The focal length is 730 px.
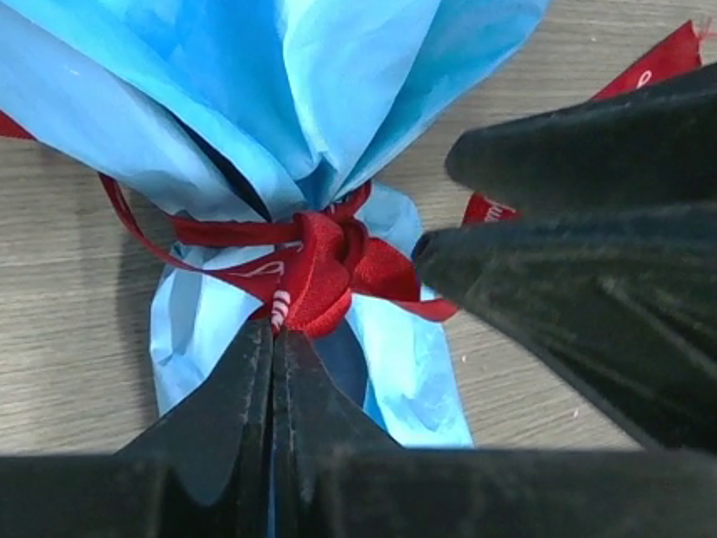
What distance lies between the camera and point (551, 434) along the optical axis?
37.4cm

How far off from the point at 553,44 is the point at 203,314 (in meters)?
0.194

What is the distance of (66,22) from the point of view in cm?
12.6

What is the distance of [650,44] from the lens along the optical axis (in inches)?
13.47

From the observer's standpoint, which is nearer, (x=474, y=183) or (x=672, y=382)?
(x=672, y=382)

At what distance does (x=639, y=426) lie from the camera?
0.153m

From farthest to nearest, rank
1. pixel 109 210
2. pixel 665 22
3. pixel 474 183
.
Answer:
pixel 665 22
pixel 109 210
pixel 474 183

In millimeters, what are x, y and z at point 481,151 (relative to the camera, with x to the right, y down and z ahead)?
(29, -28, 175)

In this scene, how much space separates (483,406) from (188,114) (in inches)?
9.07

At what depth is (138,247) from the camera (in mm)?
217

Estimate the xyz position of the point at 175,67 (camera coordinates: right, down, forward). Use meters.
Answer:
(-0.041, -0.044, 0.155)

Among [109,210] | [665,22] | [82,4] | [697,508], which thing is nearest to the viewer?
[697,508]

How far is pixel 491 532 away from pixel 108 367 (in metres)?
0.207

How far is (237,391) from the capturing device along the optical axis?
0.337ft

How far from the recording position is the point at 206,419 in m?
0.092

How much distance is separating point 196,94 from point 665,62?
0.275 meters

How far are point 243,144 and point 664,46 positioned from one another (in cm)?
26.7

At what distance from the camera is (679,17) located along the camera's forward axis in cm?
35.0

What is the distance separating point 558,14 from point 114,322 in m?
0.214

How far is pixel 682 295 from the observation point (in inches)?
5.19

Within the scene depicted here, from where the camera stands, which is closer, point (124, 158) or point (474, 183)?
point (124, 158)

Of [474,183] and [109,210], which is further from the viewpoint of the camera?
[109,210]

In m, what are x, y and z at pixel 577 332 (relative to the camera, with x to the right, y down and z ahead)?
(0.042, 0.012, 0.146)
